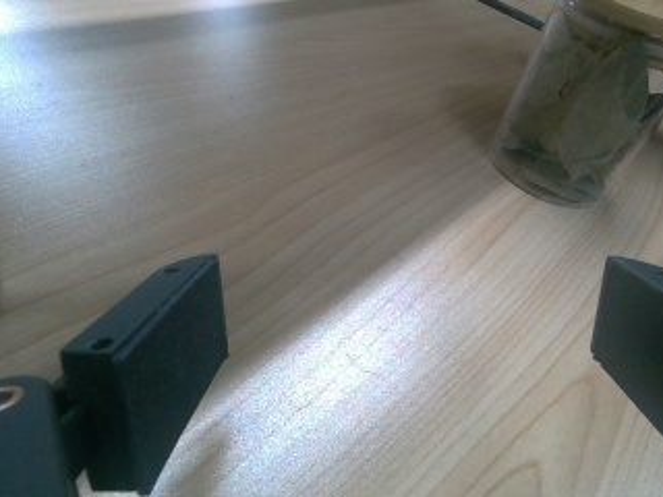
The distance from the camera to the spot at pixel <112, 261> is 0.15 metres.
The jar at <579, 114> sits 0.18 metres from the camera.
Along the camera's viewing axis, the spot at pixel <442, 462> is 0.12 metres out.
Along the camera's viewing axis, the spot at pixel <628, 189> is 0.23 metres out.
